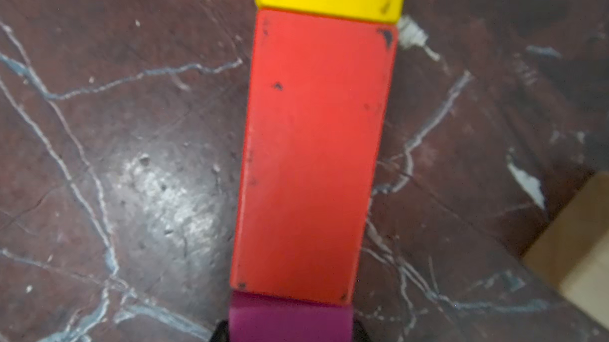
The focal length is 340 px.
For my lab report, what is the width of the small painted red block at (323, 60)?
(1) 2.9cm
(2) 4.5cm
(1) 2.9cm
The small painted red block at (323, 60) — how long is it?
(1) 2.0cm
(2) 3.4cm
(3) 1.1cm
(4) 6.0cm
(4) 6.0cm
